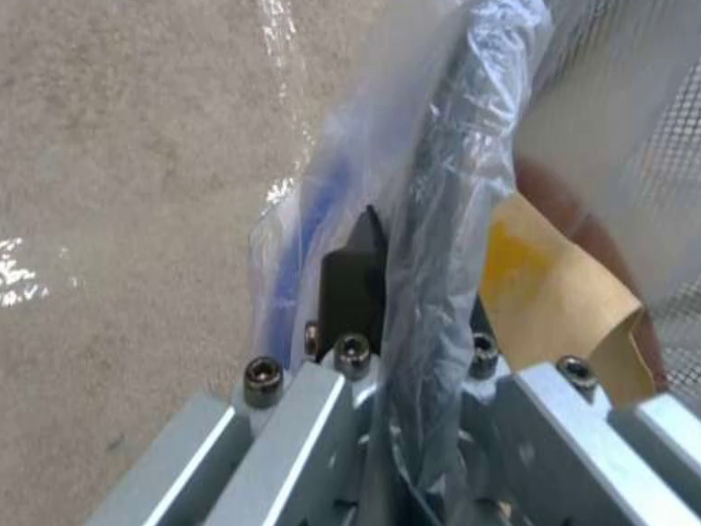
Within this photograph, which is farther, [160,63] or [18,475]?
[160,63]

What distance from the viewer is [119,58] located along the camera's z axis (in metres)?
0.433

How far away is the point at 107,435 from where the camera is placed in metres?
0.369

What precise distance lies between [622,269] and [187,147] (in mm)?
384

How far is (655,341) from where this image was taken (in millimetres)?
214

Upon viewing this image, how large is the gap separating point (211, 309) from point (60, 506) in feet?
0.535

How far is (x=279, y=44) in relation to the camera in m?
0.507

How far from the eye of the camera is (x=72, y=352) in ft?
1.217

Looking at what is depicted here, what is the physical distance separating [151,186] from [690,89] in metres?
0.409

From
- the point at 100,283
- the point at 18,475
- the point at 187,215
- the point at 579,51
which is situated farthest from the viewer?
the point at 187,215

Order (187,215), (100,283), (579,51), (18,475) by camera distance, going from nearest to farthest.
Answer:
(579,51)
(18,475)
(100,283)
(187,215)

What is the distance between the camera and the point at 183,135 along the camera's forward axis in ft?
1.453

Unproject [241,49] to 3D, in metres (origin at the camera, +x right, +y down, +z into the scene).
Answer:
(-0.121, -0.178, 0.487)

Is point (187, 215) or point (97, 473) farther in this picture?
point (187, 215)

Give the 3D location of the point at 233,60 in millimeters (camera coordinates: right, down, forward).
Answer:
(-128, -167, 480)

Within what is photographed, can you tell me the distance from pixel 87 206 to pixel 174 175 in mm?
79

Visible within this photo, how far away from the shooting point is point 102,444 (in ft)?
1.203

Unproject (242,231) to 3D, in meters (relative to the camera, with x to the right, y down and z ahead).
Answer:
(-0.109, -0.024, 0.447)

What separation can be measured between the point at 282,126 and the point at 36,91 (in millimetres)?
232

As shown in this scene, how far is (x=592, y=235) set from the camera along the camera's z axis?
20.2 cm

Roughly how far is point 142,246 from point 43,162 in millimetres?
101

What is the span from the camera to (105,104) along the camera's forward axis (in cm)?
42.0

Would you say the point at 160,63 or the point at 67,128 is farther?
the point at 160,63
